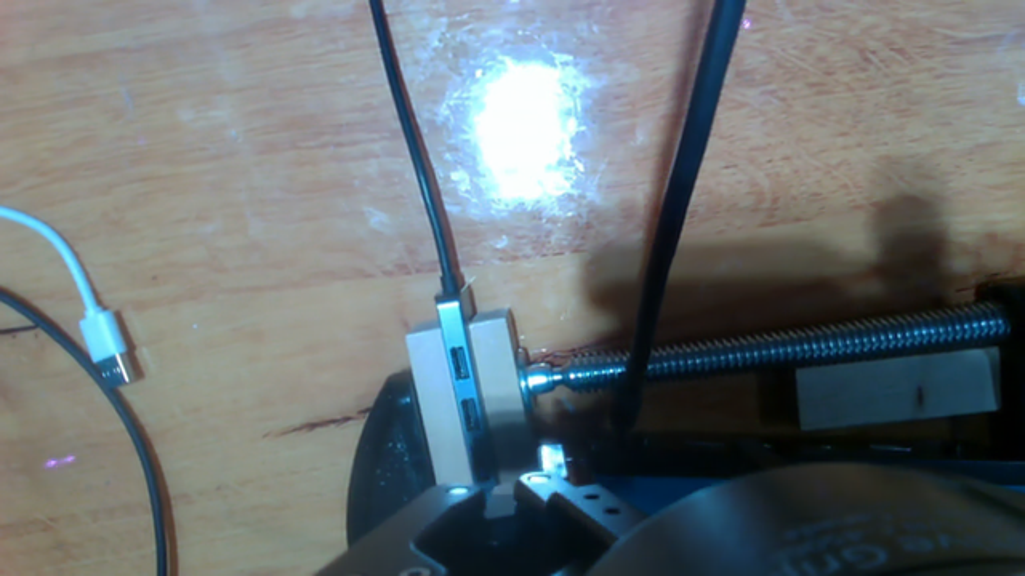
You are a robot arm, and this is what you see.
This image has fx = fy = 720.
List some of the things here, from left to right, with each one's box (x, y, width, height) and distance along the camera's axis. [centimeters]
1. black cable: [0, 288, 168, 288]; 29.3 cm
2. white usb cable: [0, 206, 133, 180]; 28.8 cm
3. metal threaded rod: [527, 302, 484, 93]; 26.4 cm
4. white rectangular block: [796, 349, 203, 81]; 27.4 cm

